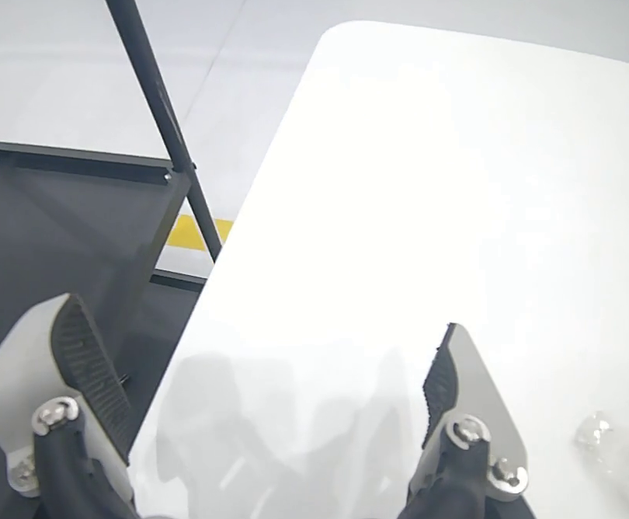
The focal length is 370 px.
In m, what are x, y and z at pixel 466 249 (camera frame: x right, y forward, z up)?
(0.073, 0.194, 0.004)

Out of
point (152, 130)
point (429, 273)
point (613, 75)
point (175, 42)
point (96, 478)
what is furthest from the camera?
point (175, 42)

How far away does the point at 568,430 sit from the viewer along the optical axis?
15.1 centimetres

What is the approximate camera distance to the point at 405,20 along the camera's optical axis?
1445 millimetres

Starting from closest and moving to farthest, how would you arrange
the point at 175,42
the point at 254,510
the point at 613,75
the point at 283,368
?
1. the point at 254,510
2. the point at 283,368
3. the point at 613,75
4. the point at 175,42

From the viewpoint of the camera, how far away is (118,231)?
1.488 ft

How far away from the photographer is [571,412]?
0.509ft

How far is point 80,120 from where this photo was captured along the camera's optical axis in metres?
1.14

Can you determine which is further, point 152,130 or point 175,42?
point 175,42

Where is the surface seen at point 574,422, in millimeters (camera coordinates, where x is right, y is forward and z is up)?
(105, 153, -66)

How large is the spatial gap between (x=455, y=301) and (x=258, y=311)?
91mm

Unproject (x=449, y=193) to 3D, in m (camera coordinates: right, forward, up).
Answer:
(0.070, 0.212, 0.034)

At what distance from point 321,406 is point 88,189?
49.3 cm

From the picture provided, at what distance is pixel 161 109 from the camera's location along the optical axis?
0.41 m

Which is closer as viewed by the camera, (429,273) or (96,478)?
(96,478)

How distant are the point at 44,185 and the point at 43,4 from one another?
162.0cm

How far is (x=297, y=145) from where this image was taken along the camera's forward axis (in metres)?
0.23

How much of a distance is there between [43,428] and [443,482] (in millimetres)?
81

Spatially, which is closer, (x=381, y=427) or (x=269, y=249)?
(x=381, y=427)

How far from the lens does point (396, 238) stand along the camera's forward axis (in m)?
0.20

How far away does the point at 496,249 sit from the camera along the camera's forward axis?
195 millimetres

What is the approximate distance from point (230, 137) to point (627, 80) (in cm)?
99.8

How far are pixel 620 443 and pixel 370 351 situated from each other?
105mm
